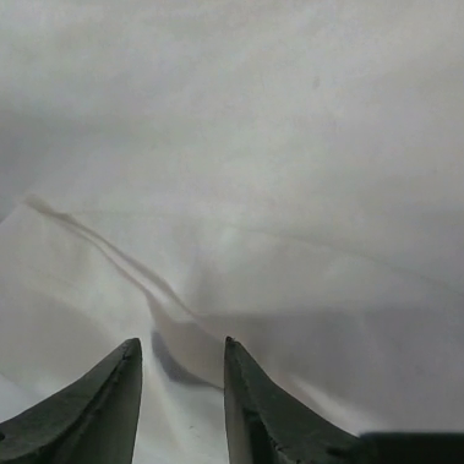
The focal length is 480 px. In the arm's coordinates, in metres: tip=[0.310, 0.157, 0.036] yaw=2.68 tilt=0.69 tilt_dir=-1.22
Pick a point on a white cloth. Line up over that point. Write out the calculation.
White cloth: pixel (333, 184)
Going straight down, the gripper lands at: (217, 322)
Error right in the image: about 0.035 m
Error up in the image: about 0.051 m
Image right, in the arm's axes = (cos(yaw), sin(yaw)) = (cos(2.68), sin(2.68)) = (-0.895, 0.445)
Image up, in the arm's axes = (-sin(yaw), cos(yaw)) = (-0.445, -0.895)
Move = error right * image right + error up * image up = 0.035 * (-0.895, 0.445) + 0.051 * (-0.445, -0.895) = (-0.054, -0.030) m
New position = tip + move = (0.310, 0.157) + (-0.054, -0.030) = (0.256, 0.127) m
Length of the move = sqrt((-0.054)^2 + (-0.030)^2) = 0.062 m
Lined up to begin with (within 0.02 m)? 0.062 >= 0.02, so no
